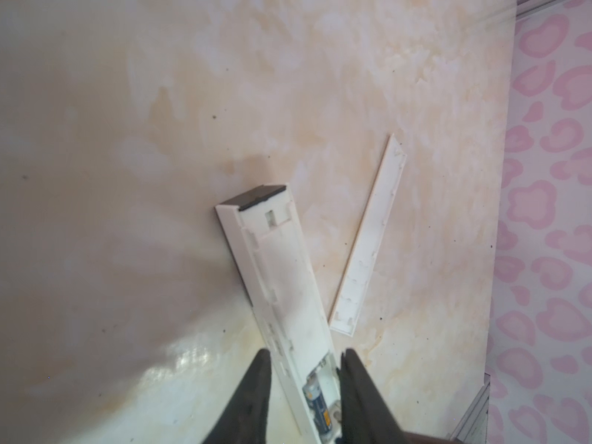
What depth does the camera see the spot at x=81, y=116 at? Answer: 8.4 centimeters
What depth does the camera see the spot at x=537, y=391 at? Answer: 47.3 centimeters
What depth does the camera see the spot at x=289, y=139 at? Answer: 13.8 centimeters
